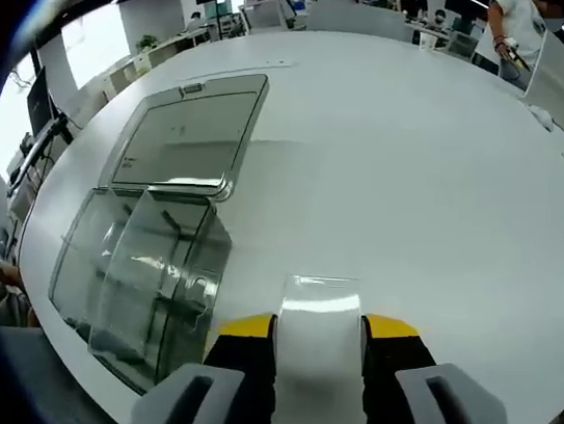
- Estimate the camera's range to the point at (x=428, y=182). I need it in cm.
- approx. 16.6 cm
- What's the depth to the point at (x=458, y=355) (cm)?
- approx. 8.2 cm
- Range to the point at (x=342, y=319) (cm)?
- approx. 11.5 cm
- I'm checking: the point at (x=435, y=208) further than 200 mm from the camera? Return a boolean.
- false
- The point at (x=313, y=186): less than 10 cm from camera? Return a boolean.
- false
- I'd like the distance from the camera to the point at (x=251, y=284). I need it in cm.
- approx. 13.6 cm
